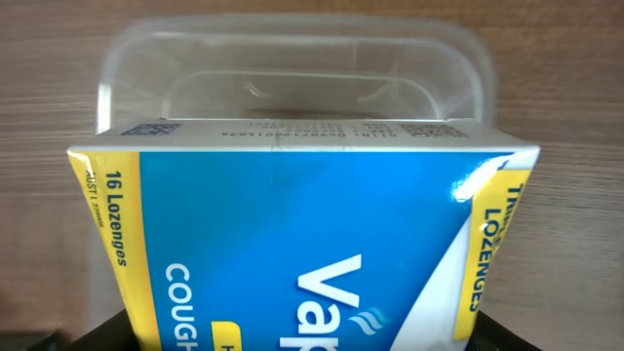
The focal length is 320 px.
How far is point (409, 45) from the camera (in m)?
0.20
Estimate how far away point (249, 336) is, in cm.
6.6
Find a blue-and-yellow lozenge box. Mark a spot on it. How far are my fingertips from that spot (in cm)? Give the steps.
Where the fingertips would meet: at (308, 290), depth ≈ 9.5 cm
Blue-and-yellow lozenge box: at (304, 233), depth ≈ 5.9 cm
Ahead = object depth - fingertip depth = 5.9 - 9.5 = -3.6 cm
Right of the fingertips ≈ -0.1 cm
Down from the fingertips ≈ -2.4 cm
Total distance = √(ahead² + right² + down²) = √((-3.6)² + (-0.1)² + (-2.4)²) = 4.3 cm
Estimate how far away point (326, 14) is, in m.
0.20
